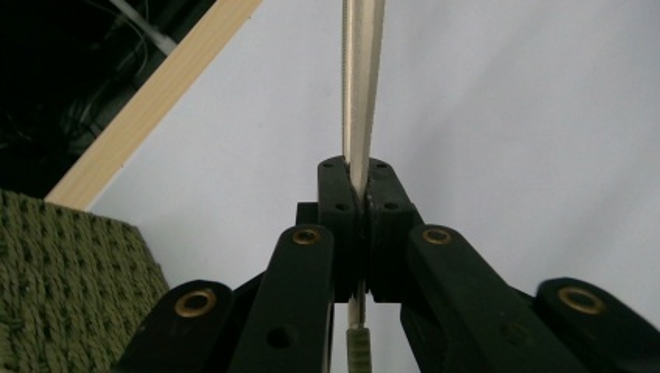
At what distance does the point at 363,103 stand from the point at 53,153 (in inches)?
71.71

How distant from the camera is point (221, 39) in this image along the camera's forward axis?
378 millimetres

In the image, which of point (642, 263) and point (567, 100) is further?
point (567, 100)

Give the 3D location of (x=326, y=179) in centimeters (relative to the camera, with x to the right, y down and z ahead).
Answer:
(-0.1, -0.2, 10.0)

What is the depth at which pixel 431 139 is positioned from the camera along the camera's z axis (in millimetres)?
230

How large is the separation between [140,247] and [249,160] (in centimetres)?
11.7

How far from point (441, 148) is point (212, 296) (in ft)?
0.639

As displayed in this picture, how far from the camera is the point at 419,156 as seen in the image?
22.8 cm

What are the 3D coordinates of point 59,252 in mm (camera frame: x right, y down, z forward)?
(-171, 42, 212)

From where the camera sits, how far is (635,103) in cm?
19.2

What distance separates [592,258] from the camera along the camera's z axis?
17.3cm

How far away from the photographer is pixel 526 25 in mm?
233

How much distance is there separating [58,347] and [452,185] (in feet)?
0.753

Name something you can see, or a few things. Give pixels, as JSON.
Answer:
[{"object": "silver strip", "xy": [358, 86]}]

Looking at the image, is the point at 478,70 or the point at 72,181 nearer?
the point at 478,70

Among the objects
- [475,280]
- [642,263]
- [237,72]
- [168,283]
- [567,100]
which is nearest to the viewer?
[475,280]

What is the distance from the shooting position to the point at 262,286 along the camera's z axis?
0.061 meters

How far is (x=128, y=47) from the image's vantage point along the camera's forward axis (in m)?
1.516
